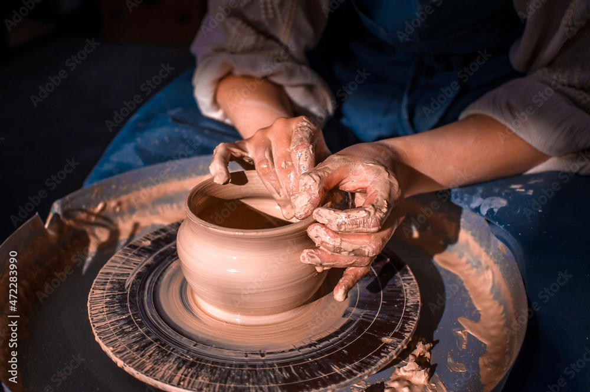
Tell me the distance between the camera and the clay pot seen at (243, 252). 72.1 cm
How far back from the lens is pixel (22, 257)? 87.1 cm
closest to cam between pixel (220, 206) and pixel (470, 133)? pixel (220, 206)
